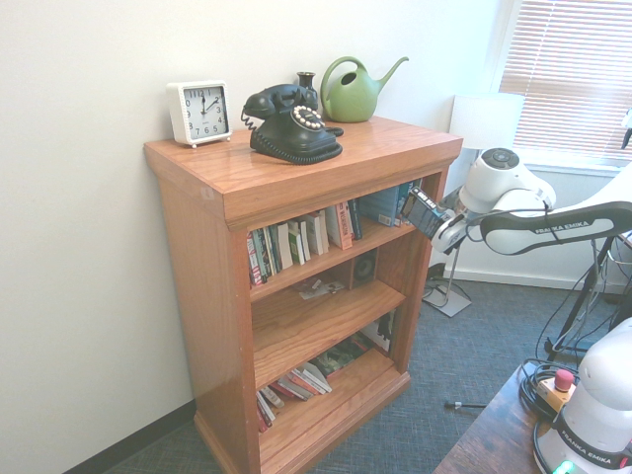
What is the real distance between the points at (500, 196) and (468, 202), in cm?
6.7
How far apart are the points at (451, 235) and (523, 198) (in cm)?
17.7
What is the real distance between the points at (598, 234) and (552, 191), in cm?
16.2
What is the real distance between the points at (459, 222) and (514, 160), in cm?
19.0
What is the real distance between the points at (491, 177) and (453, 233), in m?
0.163
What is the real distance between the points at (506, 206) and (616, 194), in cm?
17.8
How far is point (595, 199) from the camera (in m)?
0.634
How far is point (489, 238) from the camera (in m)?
0.764
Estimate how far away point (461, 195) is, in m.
0.875
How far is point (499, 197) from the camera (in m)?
0.815
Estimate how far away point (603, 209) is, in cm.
61.7
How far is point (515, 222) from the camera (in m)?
0.720
